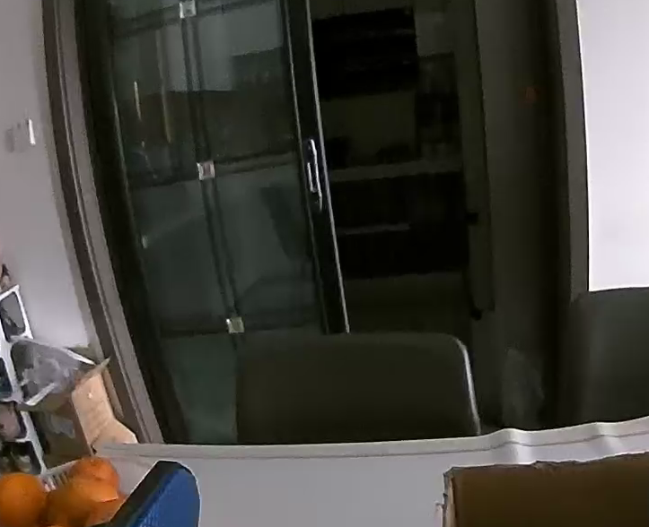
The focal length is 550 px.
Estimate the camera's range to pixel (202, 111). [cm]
163.1 cm
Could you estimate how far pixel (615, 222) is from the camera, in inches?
54.3 in
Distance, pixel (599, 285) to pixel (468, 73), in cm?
74.7 cm
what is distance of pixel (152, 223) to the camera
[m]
1.766 m
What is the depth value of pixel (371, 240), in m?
1.943 m
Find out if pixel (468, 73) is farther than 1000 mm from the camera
yep
